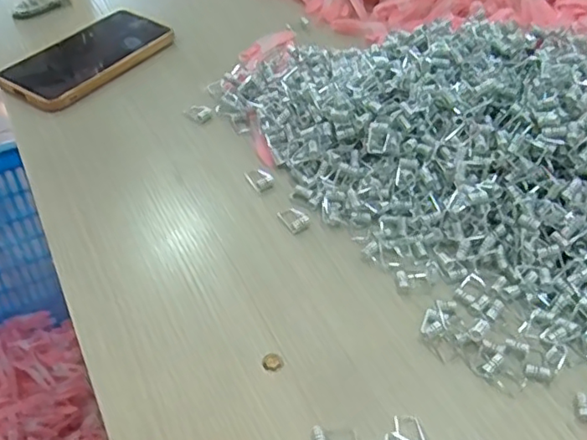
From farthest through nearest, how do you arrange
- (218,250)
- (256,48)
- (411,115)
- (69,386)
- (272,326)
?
(69,386), (256,48), (411,115), (218,250), (272,326)

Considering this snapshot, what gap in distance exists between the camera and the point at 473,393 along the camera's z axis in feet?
1.075

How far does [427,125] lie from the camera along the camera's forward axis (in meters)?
0.426

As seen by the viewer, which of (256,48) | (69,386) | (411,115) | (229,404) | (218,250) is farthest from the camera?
(69,386)

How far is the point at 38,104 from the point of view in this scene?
1.596ft

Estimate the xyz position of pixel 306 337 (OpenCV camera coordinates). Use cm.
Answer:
(0.8, 7.0, 34.8)

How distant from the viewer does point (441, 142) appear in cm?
41.8

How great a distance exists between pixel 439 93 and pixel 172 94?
0.228 meters

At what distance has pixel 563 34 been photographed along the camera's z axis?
460 millimetres

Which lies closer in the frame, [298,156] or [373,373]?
[373,373]

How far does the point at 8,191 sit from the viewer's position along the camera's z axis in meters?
1.000

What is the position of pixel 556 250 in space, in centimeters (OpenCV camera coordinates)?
(17.1, 2.0, 37.8)

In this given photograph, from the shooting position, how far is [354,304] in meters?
0.368

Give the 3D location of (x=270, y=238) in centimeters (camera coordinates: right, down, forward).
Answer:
(-1.6, 1.3, 40.1)

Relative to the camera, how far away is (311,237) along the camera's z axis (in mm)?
406

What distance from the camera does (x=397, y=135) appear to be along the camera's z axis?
1.401 feet

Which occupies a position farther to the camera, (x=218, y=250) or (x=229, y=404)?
(x=218, y=250)

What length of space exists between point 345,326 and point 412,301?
48 millimetres

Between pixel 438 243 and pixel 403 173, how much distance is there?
5.6 cm

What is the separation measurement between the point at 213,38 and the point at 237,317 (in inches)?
12.84

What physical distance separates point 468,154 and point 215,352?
219 mm

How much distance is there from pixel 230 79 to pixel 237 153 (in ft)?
0.287

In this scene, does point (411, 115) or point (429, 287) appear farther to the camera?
point (411, 115)
